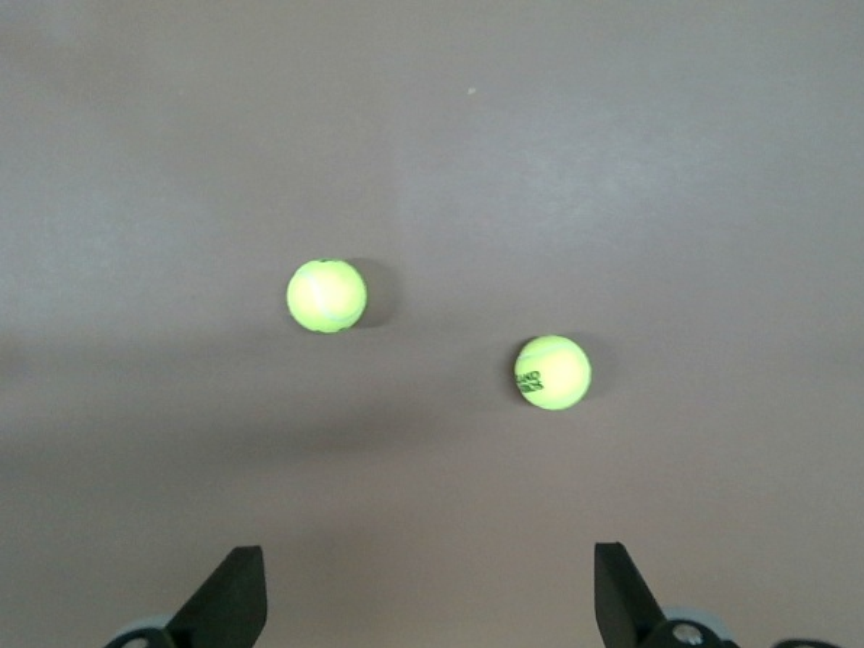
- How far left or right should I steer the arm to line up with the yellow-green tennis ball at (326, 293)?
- Left by 0.105 m.
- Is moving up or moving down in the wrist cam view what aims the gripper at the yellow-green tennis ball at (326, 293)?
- Up.
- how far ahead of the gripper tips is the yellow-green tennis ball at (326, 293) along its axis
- Roughly 0.322 m.
